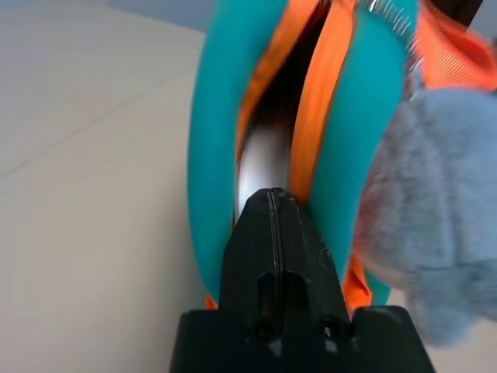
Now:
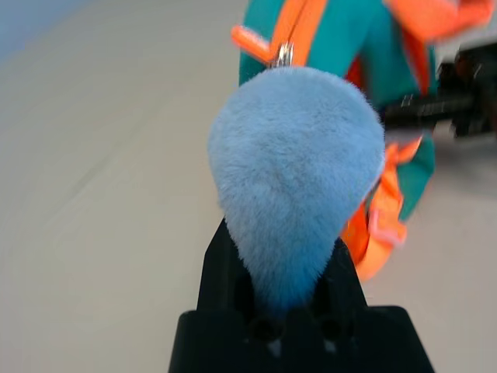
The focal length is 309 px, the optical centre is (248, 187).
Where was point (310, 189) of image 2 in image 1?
moved
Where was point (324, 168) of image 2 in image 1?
moved
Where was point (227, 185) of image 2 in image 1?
moved
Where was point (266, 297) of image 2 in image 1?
moved
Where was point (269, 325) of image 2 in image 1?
on the gripper
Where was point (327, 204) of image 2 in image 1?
moved
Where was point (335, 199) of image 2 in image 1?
moved
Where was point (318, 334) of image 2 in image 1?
on the gripper
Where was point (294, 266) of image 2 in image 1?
moved
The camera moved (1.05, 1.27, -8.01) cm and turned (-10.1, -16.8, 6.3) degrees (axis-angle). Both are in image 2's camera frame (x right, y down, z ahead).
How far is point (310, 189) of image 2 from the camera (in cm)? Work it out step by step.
In image 1: it moved, so can't triangulate
Depth by eye ≈ 7.9 cm
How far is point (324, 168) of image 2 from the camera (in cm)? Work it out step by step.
In image 1: it moved, so can't triangulate
Depth by eye ≈ 8.0 cm
